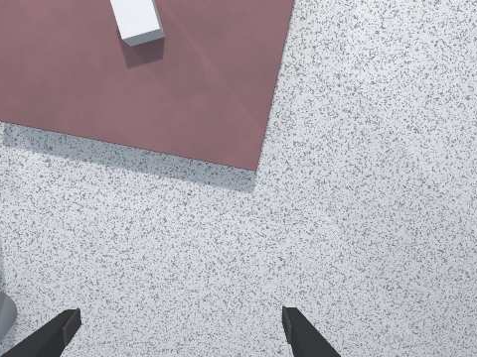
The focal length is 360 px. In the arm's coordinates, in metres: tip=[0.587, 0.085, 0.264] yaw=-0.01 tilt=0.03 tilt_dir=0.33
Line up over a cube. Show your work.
Cube: at (137, 21)
Where the gripper would land: (199, 198)
Gap right in the image: about -0.040 m
Gap up in the image: about 0.151 m
Image right, in the arm's axes = (cos(yaw), sin(yaw)) = (cos(-0.01), sin(-0.01)) = (1.000, -0.010)
Image up, in the arm's axes = (-sin(yaw), cos(yaw)) = (0.010, 1.000)
Move = gap right * image right + gap up * image up = -0.040 * (1.000, -0.010) + 0.151 * (0.010, 1.000) = (-0.038, 0.151) m
Target = tip + move = (0.587, 0.085) + (-0.038, 0.151) = (0.549, 0.236) m
Distance to move = sqrt((-0.038)^2 + 0.151^2) = 0.156 m
Already lined up (within 0.02 m)? 0.156 >= 0.02, so no
